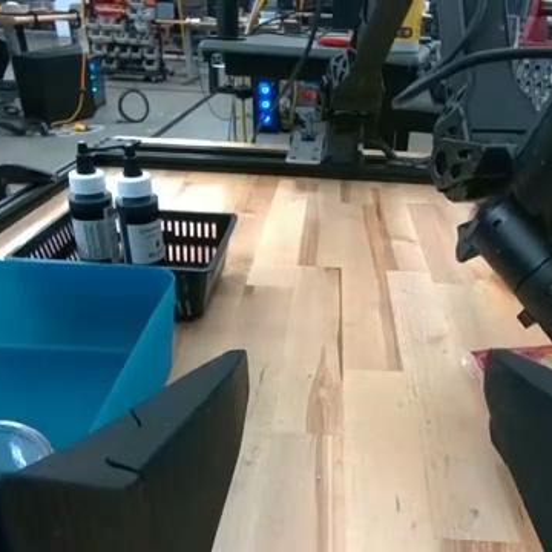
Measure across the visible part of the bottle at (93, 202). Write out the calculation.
Actual span ~ 3.3 cm
Edge pixels: (70, 207), (112, 199)
Span in the image = sqrt((112 - 70)**2 + (207 - 199)**2) = 43 px
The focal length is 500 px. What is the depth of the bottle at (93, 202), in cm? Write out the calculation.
Distance from the camera = focal length * actual span / span in the image = 500 * 3.3 / 43 = 38.4 cm
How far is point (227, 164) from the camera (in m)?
0.742
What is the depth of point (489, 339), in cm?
39.6
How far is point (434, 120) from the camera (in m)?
1.000
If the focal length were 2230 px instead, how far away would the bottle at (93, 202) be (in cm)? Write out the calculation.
Distance from the camera = focal length * actual span / span in the image = 2230 * 3.3 / 43 = 171.1 cm
